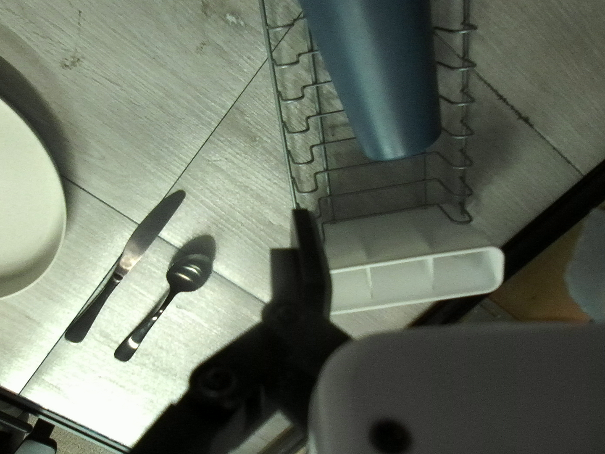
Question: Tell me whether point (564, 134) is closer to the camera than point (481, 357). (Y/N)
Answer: N

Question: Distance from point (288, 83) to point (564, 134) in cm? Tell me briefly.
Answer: Point (564, 134) and point (288, 83) are 25.9 centimeters apart.

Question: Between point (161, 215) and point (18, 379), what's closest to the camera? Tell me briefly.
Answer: Depth-wise, of point (161, 215) and point (18, 379), the nearer is point (161, 215).

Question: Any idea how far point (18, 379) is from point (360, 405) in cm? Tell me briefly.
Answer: Between point (18, 379) and point (360, 405), the distance is 60.1 centimeters.

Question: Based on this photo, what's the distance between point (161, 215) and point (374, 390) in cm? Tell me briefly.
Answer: The 3D distance between point (161, 215) and point (374, 390) comes to 40.0 centimeters.

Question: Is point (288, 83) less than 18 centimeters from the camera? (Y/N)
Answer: N

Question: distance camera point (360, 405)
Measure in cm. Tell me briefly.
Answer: The depth of point (360, 405) is 7.4 centimeters.

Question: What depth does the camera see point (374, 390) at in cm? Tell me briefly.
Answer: Seen from the camera, point (374, 390) lies at a depth of 7.6 centimeters.

